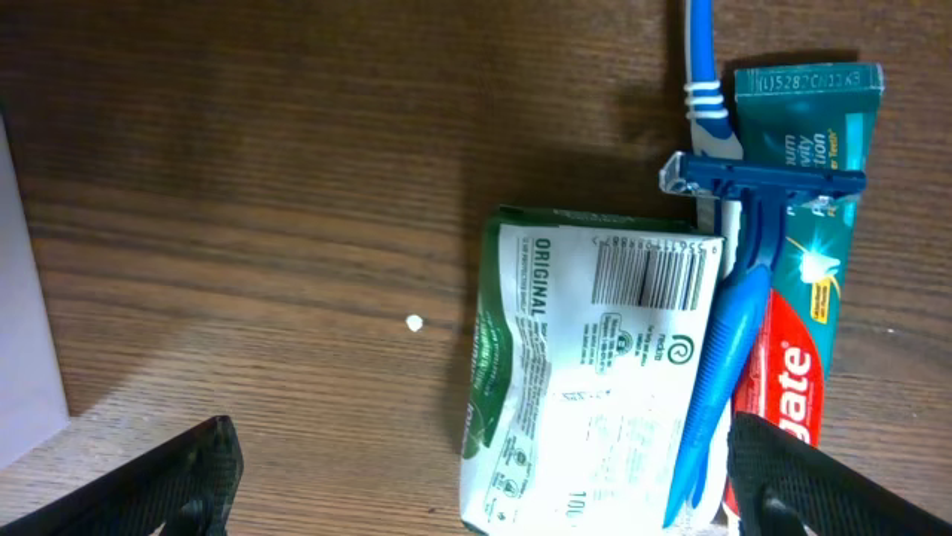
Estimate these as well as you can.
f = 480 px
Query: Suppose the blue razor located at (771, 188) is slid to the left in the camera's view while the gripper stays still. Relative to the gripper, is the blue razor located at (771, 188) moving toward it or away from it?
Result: Toward it.
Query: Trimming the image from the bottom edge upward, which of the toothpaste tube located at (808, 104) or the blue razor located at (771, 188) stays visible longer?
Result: The toothpaste tube.
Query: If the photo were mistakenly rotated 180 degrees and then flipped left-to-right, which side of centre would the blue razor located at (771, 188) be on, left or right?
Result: Right.
